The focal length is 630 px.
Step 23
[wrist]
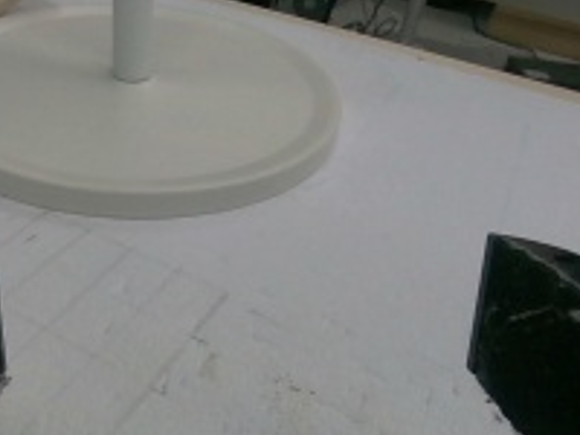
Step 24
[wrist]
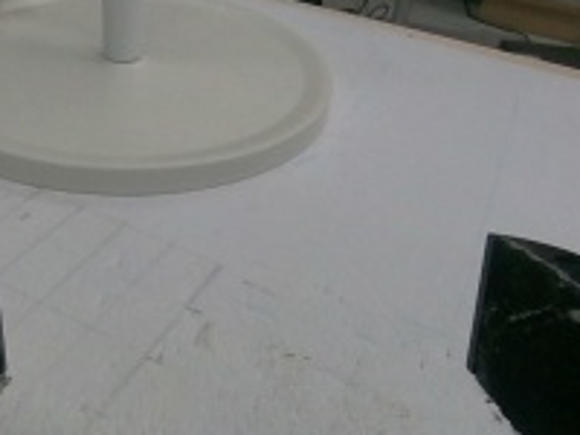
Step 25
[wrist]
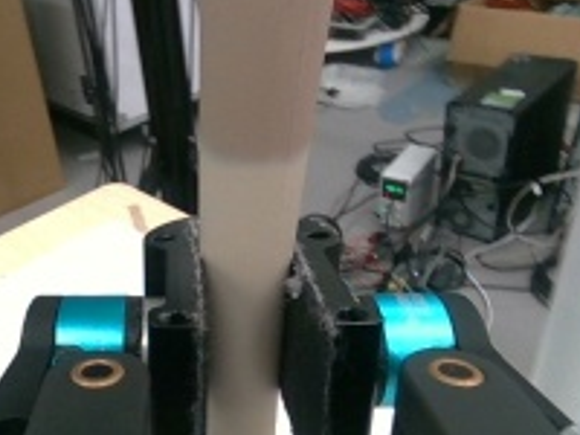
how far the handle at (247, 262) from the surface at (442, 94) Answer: 258.3 cm.
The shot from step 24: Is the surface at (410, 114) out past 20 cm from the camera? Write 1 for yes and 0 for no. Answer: 1
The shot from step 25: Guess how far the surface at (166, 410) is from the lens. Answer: 7.9 cm.
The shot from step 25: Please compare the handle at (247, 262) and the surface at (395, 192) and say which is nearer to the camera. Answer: The handle at (247, 262).
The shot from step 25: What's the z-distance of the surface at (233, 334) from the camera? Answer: 9.4 cm.
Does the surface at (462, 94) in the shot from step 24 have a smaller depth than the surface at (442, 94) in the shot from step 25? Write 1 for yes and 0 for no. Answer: 1
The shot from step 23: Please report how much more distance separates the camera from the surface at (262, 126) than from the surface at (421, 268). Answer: 4.4 cm.
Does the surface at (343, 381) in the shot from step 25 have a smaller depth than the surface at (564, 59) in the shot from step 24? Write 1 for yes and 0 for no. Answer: 1
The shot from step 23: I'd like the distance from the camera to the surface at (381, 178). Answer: 29.3 cm.
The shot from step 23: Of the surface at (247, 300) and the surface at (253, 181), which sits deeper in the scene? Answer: The surface at (253, 181).
